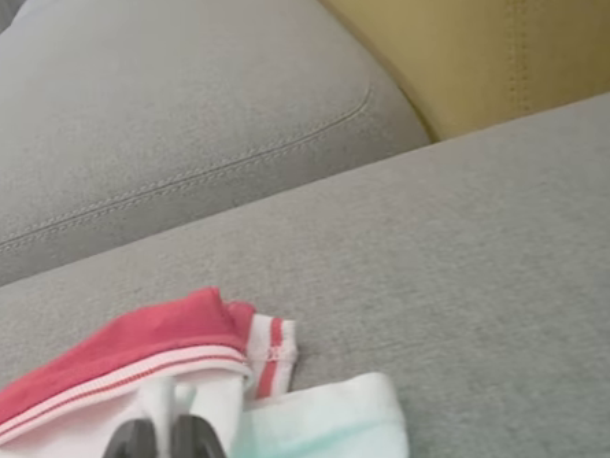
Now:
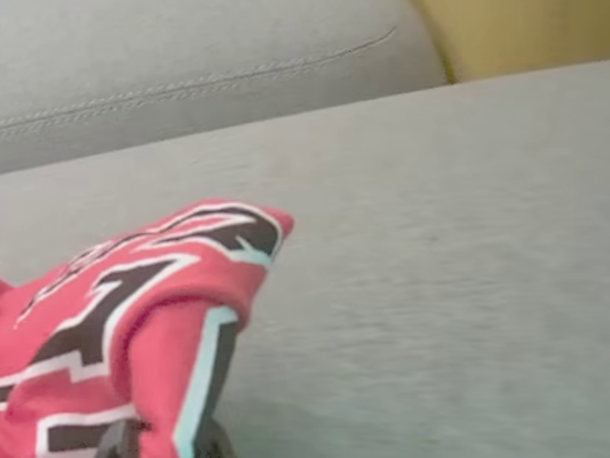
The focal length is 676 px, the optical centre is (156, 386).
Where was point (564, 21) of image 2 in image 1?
[524, 72]
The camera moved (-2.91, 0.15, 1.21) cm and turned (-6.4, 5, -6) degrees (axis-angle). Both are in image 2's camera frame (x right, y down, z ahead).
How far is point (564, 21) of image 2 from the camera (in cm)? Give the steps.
Same point in image 1: (524, 72)
Lens distortion: too large to triangulate
Depth by eye ≈ 37.5 cm
